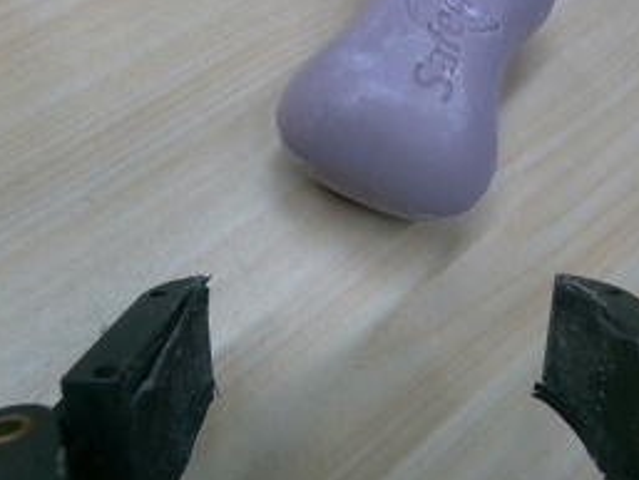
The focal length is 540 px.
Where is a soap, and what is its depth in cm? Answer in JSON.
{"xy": [421, 90], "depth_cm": 11.0}
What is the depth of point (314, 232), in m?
0.131
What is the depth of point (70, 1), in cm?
14.7
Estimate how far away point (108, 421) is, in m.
0.064
